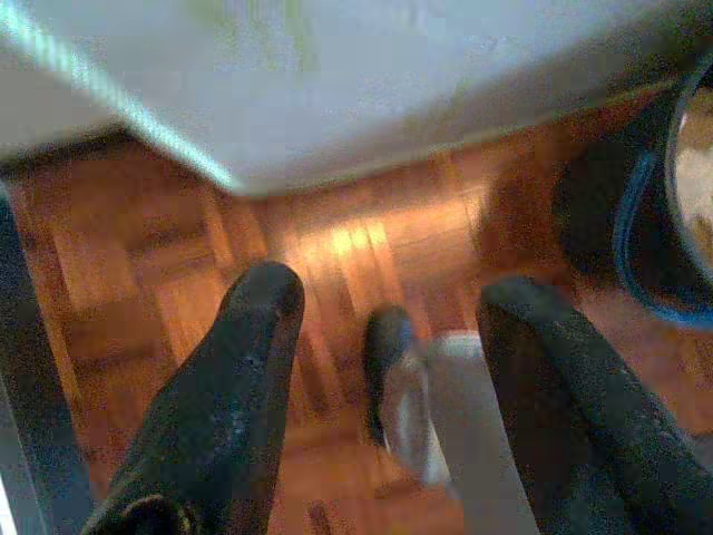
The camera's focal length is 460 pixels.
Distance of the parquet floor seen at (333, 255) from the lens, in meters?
0.642 metres
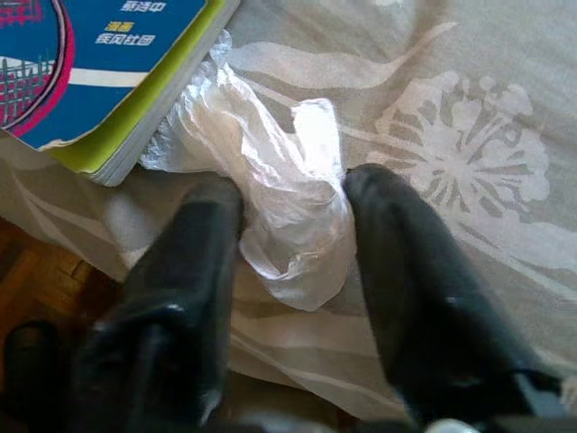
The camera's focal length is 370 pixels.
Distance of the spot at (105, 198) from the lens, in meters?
0.109 metres
